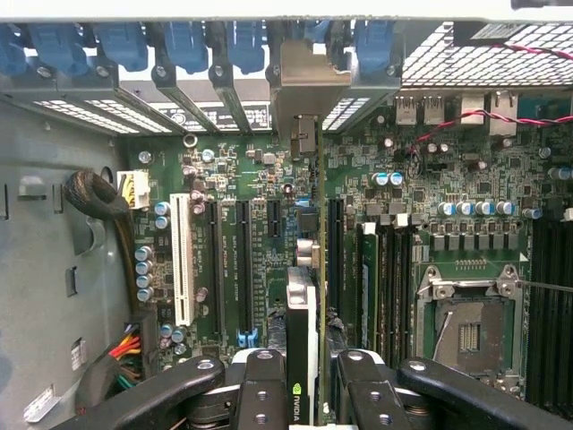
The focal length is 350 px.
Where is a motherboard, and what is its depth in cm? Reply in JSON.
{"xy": [428, 219], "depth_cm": 24.1}
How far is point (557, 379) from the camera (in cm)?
25.0
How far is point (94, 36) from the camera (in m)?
0.12
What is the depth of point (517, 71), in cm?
17.3
